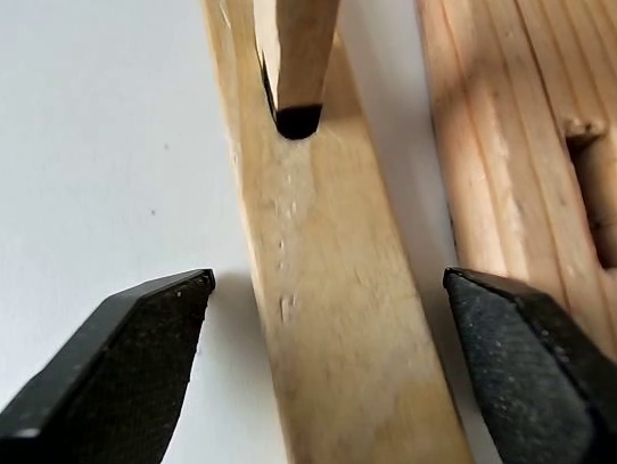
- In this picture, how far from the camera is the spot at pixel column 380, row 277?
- 81 millimeters
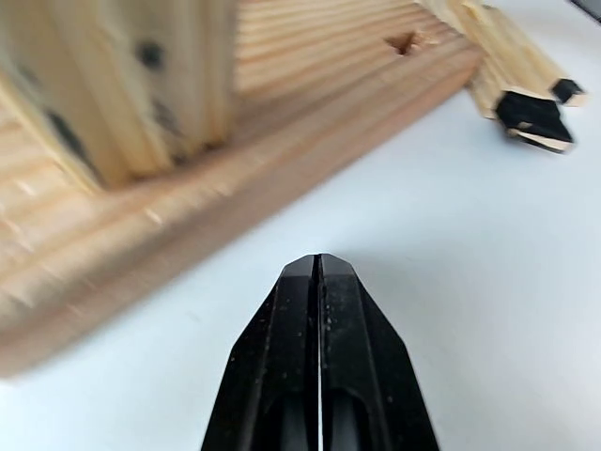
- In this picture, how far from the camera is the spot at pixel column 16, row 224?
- 77 millimeters
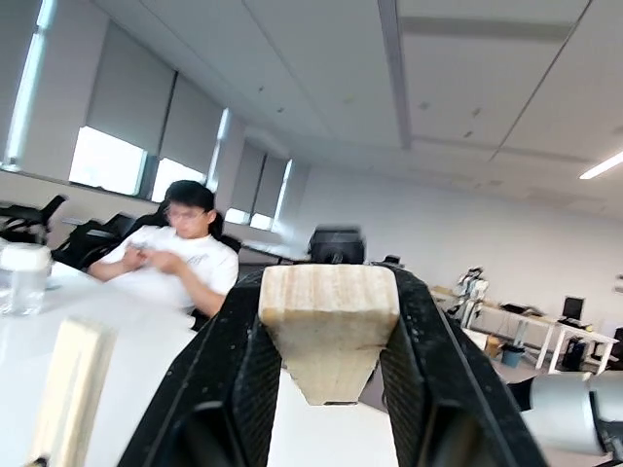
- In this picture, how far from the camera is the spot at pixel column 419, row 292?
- 71 millimeters
